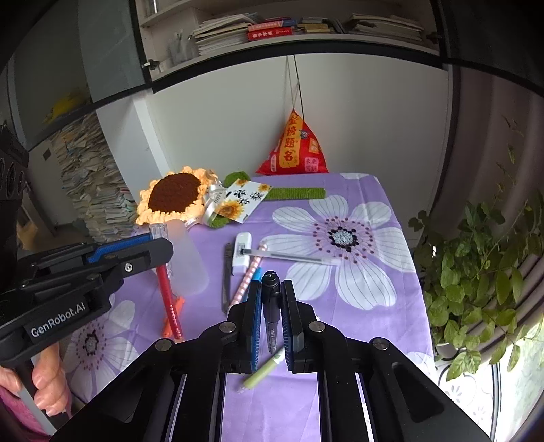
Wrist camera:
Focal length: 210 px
Prompt: Check the photo: how much farther is the counter seen at (x=272, y=411) than the black pen seen at (x=271, y=305) (inches)?
Response: 1.8 inches

Prompt: What's the camera's distance to the surface at (x=265, y=249) (inches)?
Response: 12.9 inches

Prompt: Between the surface at (x=205, y=179) and the surface at (x=228, y=133), which is at greater depth?
Response: The surface at (x=228, y=133)

Prompt: Depth of the white correction tape seen at (x=242, y=239) from the viewer (inches)?
Response: 13.1 inches

